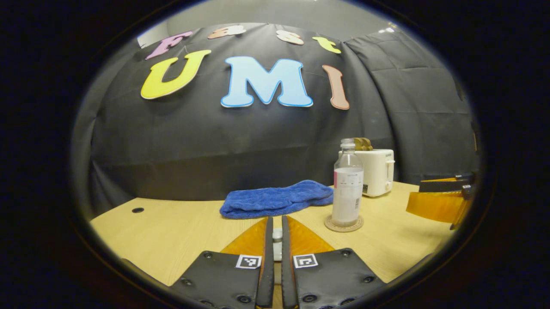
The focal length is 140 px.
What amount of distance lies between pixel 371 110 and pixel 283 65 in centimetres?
57.9

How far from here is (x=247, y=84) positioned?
0.48 meters

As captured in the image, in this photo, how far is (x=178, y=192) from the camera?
430 mm

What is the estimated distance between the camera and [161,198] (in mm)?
413

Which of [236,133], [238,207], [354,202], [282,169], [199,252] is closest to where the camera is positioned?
[199,252]

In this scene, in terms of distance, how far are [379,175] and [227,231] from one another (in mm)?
465

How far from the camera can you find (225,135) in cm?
46.7

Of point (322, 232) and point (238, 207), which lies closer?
point (322, 232)

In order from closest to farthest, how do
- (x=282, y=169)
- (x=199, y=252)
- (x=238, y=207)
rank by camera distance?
(x=199, y=252), (x=238, y=207), (x=282, y=169)

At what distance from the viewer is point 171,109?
401mm

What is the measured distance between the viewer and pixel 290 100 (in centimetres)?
52.9

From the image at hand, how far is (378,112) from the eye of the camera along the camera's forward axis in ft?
1.99

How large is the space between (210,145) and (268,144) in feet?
0.71

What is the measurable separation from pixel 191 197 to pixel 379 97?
117.1cm

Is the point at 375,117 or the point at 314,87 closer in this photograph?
the point at 314,87

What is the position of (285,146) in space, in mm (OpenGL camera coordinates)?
(40, 54, -527)

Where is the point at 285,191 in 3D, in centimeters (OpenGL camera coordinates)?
(3.7, -13.0, -47.4)

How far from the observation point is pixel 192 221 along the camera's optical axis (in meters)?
0.29

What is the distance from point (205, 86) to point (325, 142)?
58.5 centimetres

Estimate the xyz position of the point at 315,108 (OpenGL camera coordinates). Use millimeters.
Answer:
(185, 258, -564)

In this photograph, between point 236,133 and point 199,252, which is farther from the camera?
point 236,133

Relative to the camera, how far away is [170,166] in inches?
16.33

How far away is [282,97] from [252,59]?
0.28 m
